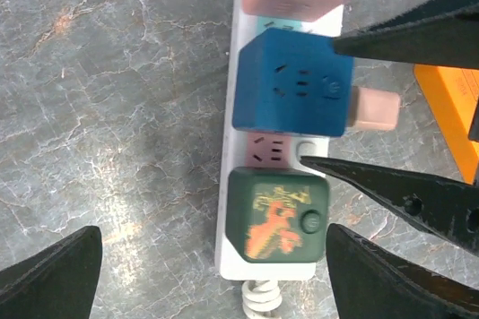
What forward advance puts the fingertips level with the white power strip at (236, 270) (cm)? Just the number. 6.0
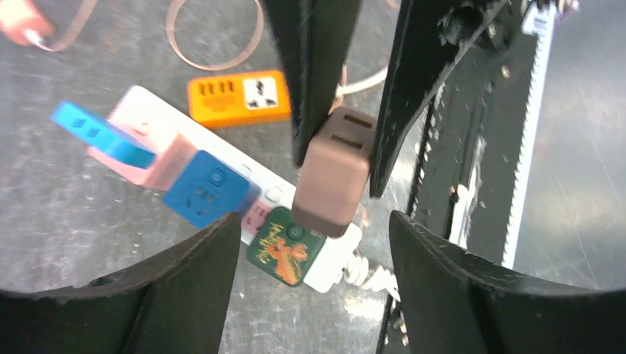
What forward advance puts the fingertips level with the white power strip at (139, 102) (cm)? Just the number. 20.7
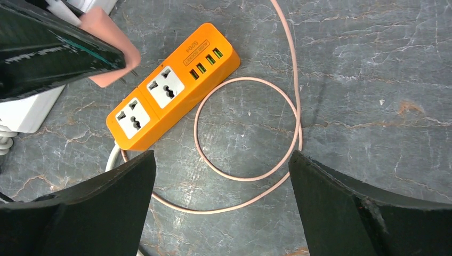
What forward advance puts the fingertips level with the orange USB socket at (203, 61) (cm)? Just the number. 11.5
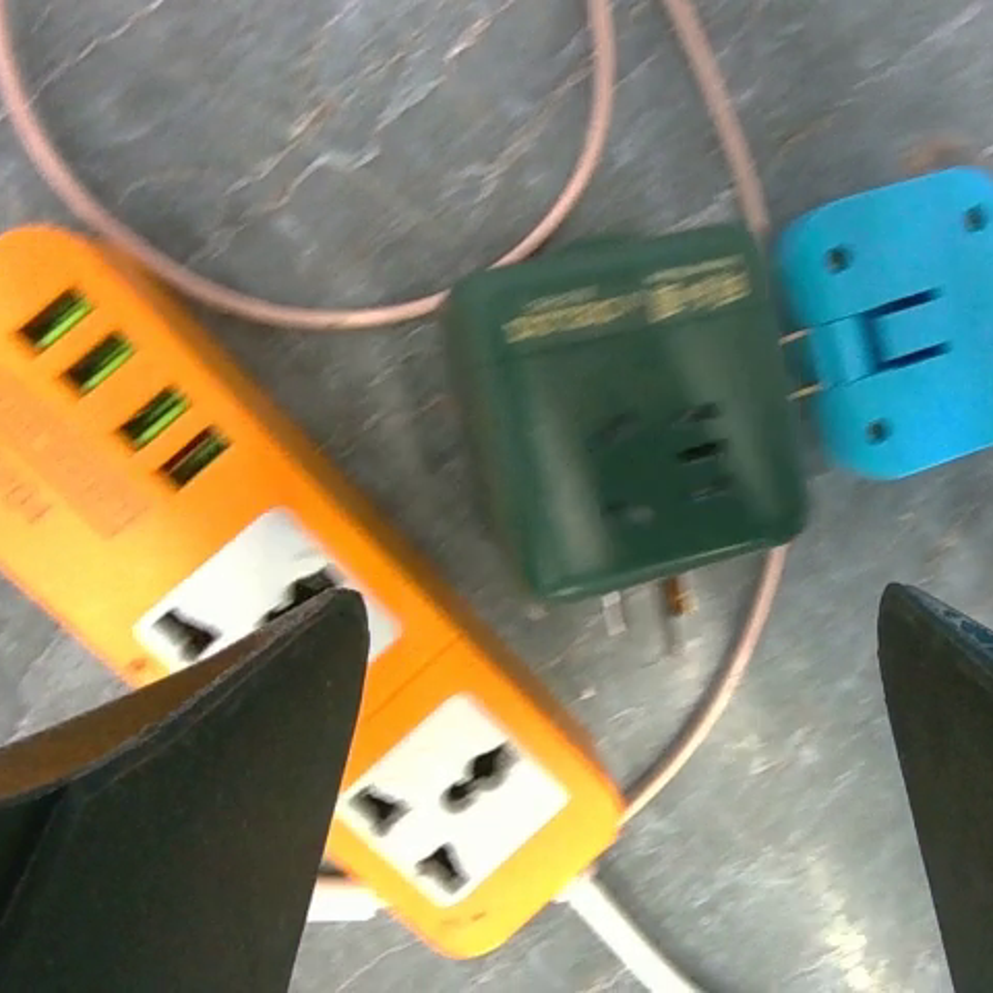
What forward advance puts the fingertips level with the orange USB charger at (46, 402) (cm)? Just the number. 2.8
